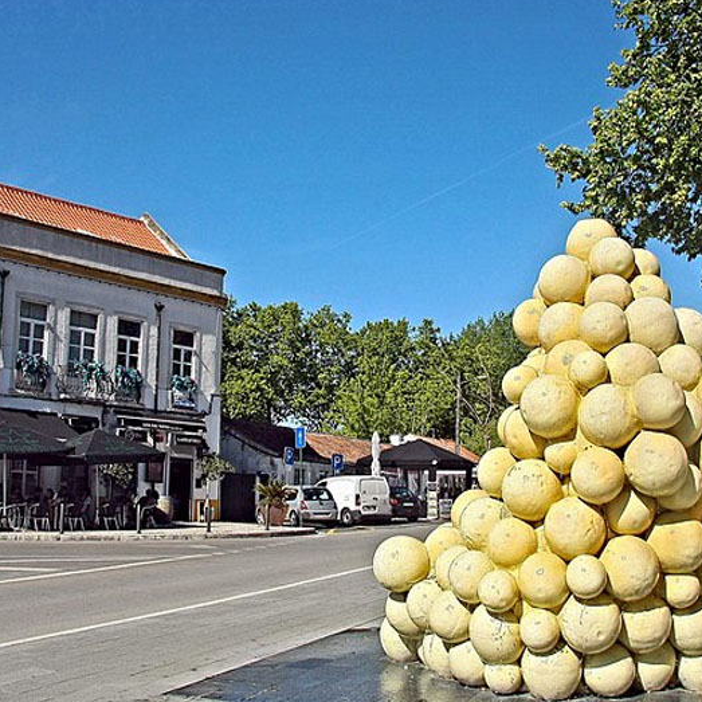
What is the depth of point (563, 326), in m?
6.098
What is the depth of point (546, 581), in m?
5.312
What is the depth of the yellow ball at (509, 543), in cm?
554.7
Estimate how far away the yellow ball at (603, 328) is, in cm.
581.6
